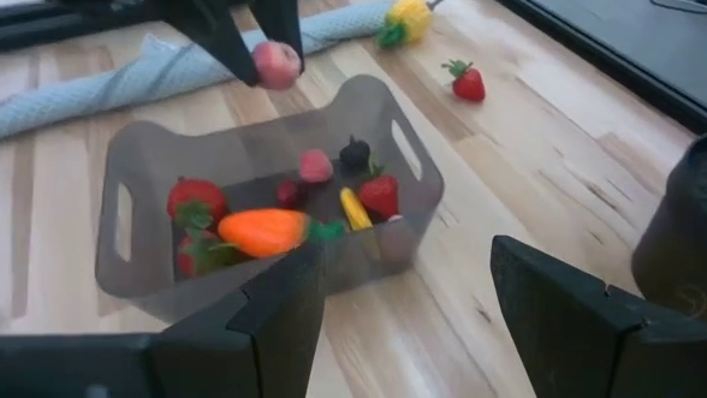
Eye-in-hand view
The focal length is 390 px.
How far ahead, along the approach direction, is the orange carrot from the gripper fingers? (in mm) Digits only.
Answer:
138
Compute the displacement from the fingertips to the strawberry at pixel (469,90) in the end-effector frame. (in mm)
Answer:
88 to the right / 5 up / 312 forward
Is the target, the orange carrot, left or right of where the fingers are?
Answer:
left
